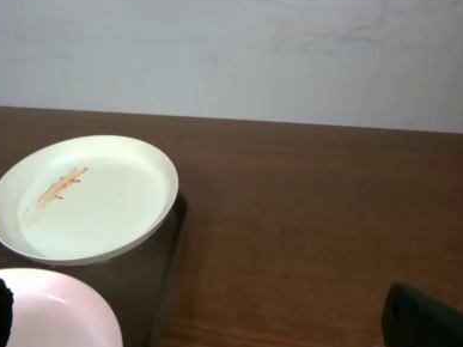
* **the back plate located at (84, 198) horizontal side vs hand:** left
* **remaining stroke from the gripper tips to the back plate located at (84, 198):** 28.1 centimeters
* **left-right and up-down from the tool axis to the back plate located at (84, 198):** 11.9 centimeters to the left, 13.7 centimeters down
